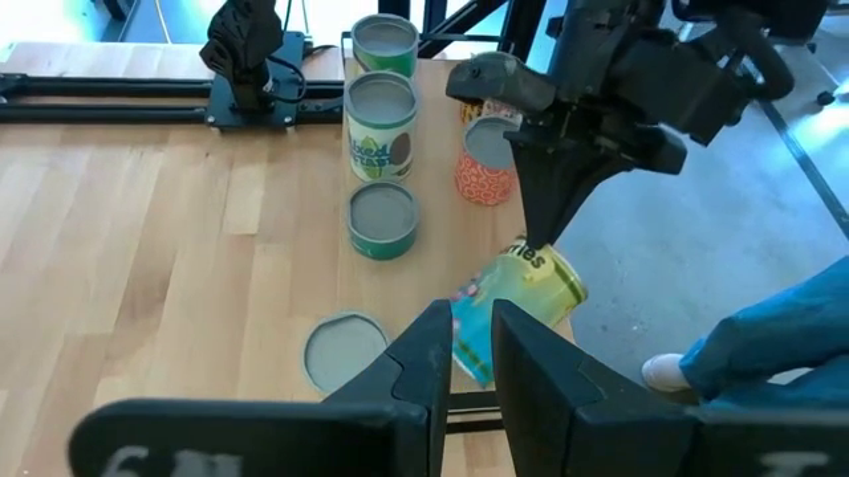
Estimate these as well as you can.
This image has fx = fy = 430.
1. Looking at the image, is the short green tin located at (381, 204) to the left or to the right of the gripper's fingertips?
a: right
b: left
b
2. To steer the gripper away from the white-and-green can located at (381, 98), which vertical direction in the image is correct?
a: down
b: up
a
3. Which vertical direction in the image is the red-labelled can located at (484, 172) from the white-and-green can located at (381, 98)? Pick up or down.
a: up
b: down
b
4. The direction from the white-and-green can located at (381, 98) to the short green tin located at (381, 204) in the image: down or up?
a: up
b: down
b
